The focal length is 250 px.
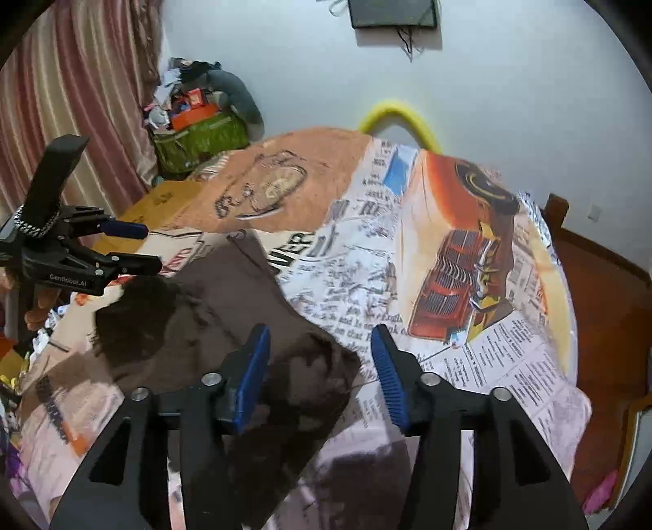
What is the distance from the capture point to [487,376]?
15.9 cm

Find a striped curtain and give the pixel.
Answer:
(81, 102)

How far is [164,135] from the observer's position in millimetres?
1227

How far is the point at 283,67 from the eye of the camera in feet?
3.58

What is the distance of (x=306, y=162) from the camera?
55.9 cm

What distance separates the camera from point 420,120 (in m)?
1.03

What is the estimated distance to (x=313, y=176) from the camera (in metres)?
0.52

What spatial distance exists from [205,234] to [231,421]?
19.65 inches

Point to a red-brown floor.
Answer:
(602, 293)

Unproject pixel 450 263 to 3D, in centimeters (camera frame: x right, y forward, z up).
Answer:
(14.4, 24.7, 0.9)

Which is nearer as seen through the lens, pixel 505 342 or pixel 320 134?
pixel 505 342

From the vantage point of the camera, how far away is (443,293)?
0.23 m

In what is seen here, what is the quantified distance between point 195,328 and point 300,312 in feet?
0.36

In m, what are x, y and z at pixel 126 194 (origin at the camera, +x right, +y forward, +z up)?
(-1.278, 1.262, 0.518)

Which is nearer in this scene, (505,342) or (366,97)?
(505,342)

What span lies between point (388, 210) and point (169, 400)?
13.44 inches

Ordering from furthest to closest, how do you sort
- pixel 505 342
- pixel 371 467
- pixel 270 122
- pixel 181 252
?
1. pixel 270 122
2. pixel 181 252
3. pixel 505 342
4. pixel 371 467

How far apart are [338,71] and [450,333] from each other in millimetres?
1367

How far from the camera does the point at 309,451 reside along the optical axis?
146 millimetres
